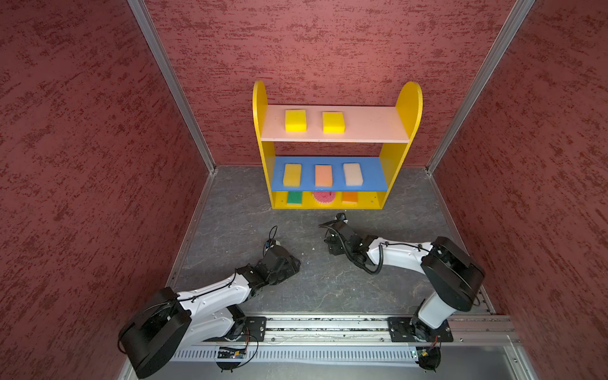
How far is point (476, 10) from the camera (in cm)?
74.2
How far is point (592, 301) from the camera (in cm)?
55.2
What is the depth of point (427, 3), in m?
0.721
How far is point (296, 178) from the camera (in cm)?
97.8
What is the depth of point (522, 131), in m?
0.738
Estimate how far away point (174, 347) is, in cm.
43.9
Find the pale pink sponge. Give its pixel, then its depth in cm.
(353, 173), 99.1 cm
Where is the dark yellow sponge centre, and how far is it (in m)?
(292, 176), 0.980 m
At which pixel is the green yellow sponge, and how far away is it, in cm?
(294, 197), 107.1 cm
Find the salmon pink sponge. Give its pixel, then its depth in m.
(323, 173), 0.983 m
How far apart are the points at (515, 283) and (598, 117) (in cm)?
52.8
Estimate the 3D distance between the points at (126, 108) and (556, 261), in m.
1.316
